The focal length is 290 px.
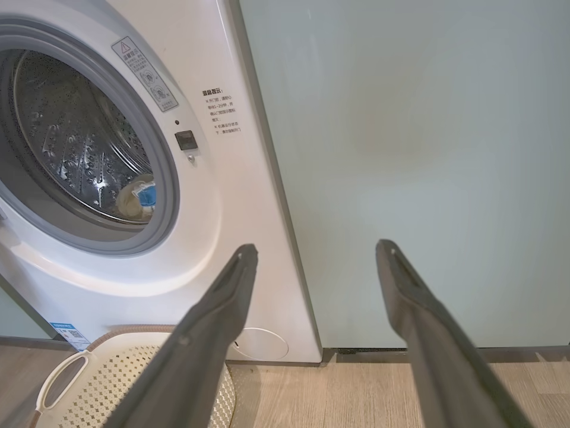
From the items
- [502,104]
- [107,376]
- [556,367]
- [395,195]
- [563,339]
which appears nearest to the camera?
[502,104]

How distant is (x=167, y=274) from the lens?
1.666 feet

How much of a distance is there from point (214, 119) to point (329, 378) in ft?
1.645

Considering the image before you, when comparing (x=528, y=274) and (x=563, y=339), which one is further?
(x=563, y=339)

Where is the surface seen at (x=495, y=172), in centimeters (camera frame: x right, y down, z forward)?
(22.7, -4.5, 28.9)

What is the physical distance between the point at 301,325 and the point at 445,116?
38.4cm

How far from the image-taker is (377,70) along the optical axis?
0.262m

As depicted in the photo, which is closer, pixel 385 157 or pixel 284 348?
pixel 385 157

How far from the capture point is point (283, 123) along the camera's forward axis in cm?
30.8

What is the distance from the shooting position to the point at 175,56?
0.953ft

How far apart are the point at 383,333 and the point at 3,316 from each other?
84.1cm

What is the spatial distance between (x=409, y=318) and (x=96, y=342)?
660 mm

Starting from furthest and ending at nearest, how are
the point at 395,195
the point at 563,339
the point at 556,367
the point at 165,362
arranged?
the point at 556,367
the point at 563,339
the point at 395,195
the point at 165,362

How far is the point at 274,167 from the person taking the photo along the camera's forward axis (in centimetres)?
34.5

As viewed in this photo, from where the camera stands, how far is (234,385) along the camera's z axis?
58.1 cm

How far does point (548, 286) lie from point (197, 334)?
0.481 meters

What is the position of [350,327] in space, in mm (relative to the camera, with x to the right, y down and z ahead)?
(107, 189, 472)

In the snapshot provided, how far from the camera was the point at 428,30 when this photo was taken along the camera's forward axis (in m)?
0.236

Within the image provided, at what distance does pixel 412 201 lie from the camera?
12.85 inches

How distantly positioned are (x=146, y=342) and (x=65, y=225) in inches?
10.27

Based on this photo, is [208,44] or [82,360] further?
[82,360]

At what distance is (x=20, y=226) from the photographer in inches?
20.27

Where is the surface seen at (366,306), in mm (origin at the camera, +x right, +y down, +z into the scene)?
(125, 143, 438)
